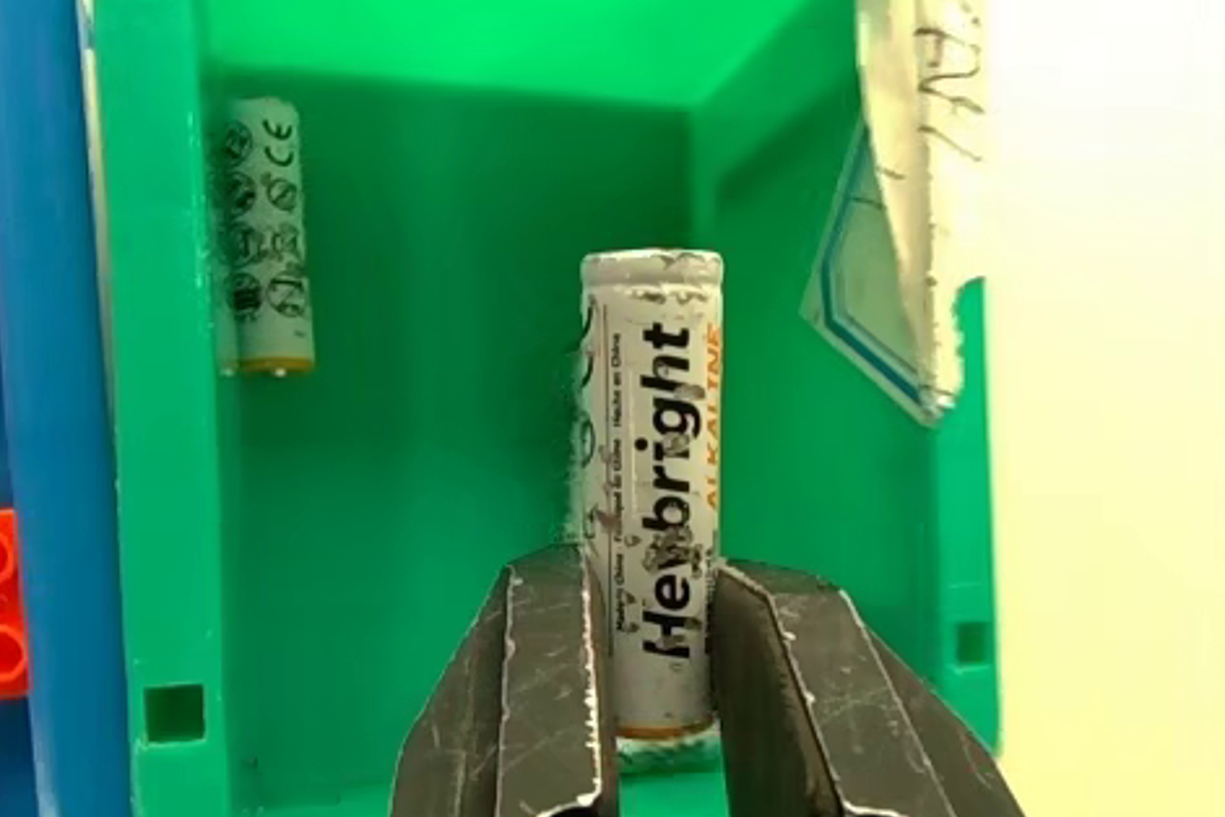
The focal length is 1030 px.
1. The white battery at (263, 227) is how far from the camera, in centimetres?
~18.4 centimetres
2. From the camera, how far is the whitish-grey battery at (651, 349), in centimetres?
~9.9 centimetres
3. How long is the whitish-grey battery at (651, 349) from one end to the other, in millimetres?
~47 millimetres
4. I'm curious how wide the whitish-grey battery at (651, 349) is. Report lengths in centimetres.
~1.4 centimetres
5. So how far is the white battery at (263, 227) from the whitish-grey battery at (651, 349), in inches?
~4.5 inches
